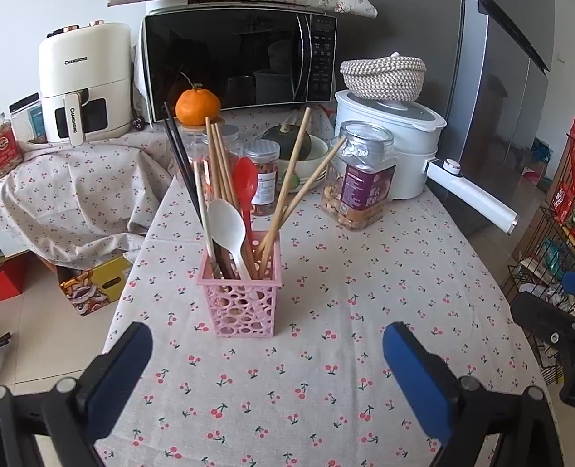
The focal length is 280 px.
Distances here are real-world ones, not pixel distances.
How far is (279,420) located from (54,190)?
2.061 ft

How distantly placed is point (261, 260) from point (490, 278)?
0.403 metres

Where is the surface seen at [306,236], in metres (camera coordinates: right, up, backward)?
(0.031, -0.005, -0.444)

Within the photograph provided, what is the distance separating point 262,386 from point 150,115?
55.4 cm

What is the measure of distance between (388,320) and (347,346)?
7.0cm

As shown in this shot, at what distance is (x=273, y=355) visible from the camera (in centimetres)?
28.6

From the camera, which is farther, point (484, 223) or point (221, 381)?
point (484, 223)

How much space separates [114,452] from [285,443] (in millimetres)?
172

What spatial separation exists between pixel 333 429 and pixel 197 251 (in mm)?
304

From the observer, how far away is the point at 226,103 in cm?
57.0

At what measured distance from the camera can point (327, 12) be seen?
20.34 inches

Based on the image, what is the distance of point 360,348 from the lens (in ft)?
0.973

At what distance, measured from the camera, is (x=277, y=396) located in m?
0.248

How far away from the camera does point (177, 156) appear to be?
0.245 metres

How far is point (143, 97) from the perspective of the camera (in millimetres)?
508

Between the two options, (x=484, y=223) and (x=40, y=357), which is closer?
(x=40, y=357)

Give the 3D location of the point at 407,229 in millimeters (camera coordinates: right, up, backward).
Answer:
(222, 9, -481)

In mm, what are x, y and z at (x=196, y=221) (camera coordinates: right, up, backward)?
(-153, 22, -454)

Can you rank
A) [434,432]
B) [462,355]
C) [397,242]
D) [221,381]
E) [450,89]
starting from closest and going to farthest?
[434,432]
[221,381]
[462,355]
[397,242]
[450,89]

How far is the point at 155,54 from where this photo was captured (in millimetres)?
420

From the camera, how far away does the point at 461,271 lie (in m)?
0.404

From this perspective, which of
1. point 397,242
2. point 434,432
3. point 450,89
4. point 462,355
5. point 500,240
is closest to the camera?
point 434,432

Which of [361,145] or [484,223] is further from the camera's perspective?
[484,223]
